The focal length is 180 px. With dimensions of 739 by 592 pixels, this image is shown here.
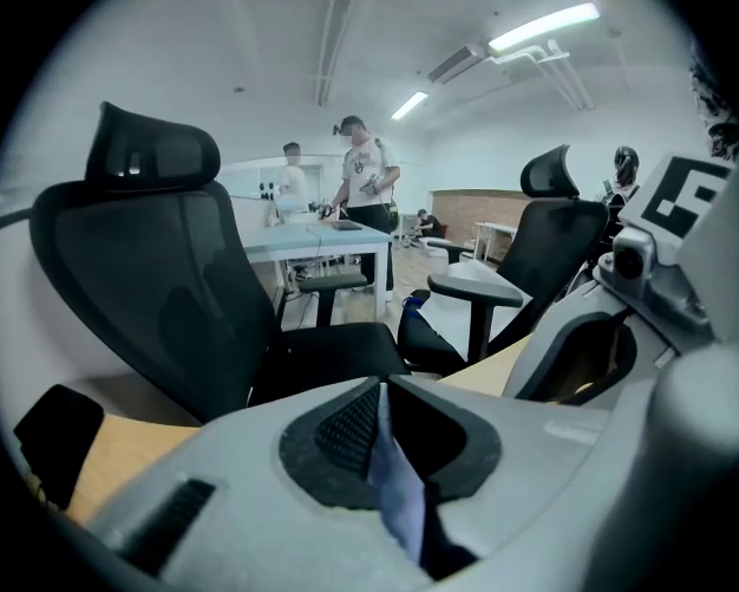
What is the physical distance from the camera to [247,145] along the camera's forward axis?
3.029 m

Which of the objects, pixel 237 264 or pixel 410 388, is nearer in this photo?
pixel 410 388

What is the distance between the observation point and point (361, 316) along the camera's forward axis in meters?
1.568

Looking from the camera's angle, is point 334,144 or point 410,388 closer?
point 410,388

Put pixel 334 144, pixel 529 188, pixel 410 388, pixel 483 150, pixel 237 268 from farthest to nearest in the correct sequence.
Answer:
pixel 334 144
pixel 483 150
pixel 529 188
pixel 237 268
pixel 410 388

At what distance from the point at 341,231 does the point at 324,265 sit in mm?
1400

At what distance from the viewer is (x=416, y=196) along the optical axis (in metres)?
4.405

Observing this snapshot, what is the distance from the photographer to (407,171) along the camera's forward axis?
408.2 cm

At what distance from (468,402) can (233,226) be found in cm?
65.7

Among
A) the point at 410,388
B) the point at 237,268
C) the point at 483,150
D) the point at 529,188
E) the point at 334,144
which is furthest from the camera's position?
the point at 334,144

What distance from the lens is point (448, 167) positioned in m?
3.474

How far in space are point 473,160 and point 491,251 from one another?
1959 millimetres

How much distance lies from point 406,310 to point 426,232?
371.6cm

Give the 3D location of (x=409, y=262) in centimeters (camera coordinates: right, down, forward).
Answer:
(69.6, -58.5, 307.1)

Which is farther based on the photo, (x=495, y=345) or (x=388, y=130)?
(x=388, y=130)

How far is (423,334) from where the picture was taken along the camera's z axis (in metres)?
0.692

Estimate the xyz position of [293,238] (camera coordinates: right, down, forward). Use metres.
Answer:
(-0.368, -0.277, 0.806)

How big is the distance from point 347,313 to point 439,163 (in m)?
4.484

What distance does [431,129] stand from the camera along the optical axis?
11.356 ft

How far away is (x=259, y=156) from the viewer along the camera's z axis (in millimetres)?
3249

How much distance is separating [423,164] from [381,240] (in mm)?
4753

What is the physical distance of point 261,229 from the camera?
1156 mm

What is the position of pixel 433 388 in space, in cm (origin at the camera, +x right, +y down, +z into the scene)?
(3.3, 4.9, 8.5)
